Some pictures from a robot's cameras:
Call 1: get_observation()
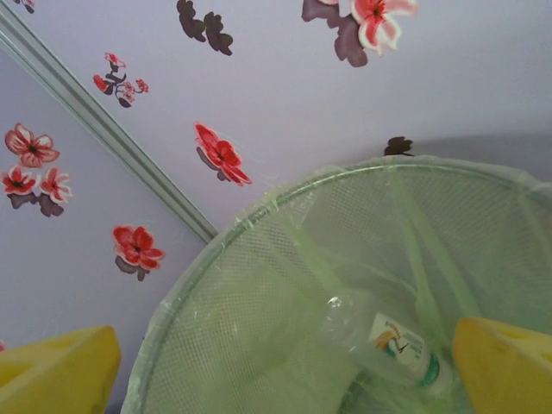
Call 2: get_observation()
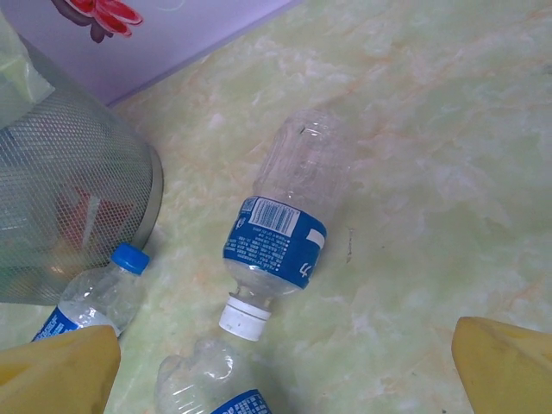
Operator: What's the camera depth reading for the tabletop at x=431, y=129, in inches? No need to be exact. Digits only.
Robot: 10
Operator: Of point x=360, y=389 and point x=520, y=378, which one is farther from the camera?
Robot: point x=360, y=389
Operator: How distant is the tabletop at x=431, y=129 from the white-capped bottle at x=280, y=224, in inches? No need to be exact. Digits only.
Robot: 6
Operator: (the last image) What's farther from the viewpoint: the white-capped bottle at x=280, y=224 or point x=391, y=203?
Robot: point x=391, y=203
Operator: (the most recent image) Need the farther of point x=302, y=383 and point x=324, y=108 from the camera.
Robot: point x=324, y=108
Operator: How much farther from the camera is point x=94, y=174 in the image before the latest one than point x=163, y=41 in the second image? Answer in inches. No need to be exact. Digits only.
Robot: 5
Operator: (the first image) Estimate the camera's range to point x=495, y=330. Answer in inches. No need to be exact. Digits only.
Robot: 3
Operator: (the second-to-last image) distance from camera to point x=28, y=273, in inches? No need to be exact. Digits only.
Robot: 20
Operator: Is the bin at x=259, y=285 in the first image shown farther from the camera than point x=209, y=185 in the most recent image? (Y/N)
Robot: N
